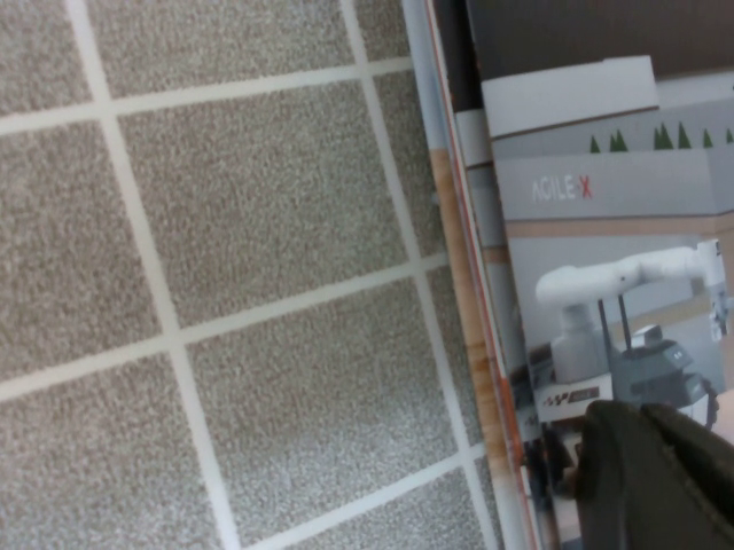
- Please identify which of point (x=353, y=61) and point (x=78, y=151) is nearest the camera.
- Point (x=78, y=151)
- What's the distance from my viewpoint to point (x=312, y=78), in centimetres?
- Approx. 15.4 cm
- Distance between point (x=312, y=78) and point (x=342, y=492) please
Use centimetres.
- Approx. 9.1 cm
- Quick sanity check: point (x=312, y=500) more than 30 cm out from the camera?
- Nope
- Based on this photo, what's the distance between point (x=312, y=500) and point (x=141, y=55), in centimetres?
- Approx. 9.8 cm
